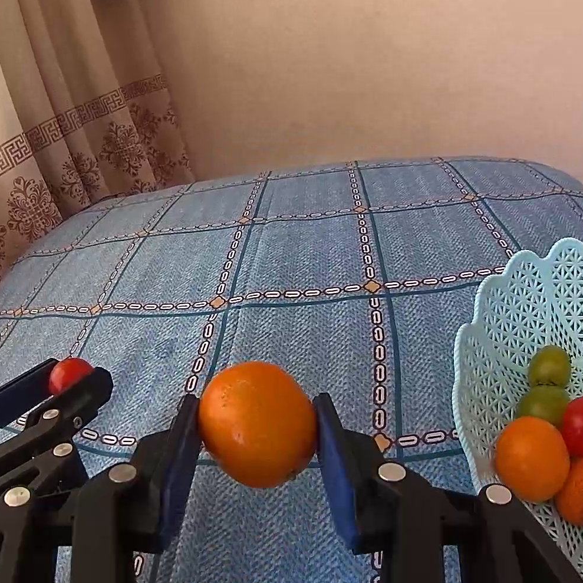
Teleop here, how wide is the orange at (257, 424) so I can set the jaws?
3.5 cm
